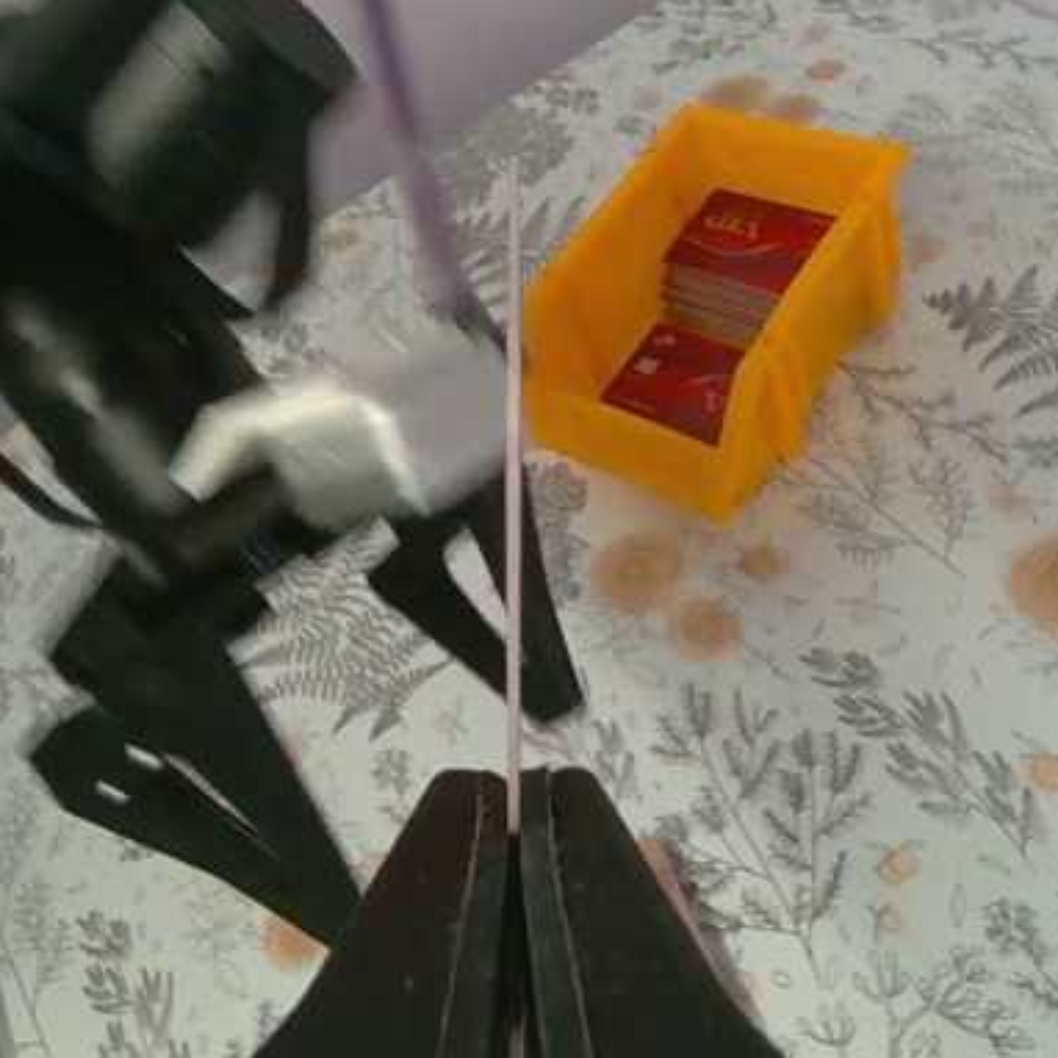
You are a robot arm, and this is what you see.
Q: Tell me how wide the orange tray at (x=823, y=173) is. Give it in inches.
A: It measures about 5 in.
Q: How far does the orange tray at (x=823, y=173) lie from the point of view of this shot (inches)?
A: 22 in.
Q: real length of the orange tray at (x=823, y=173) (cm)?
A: It measures roughly 18 cm.
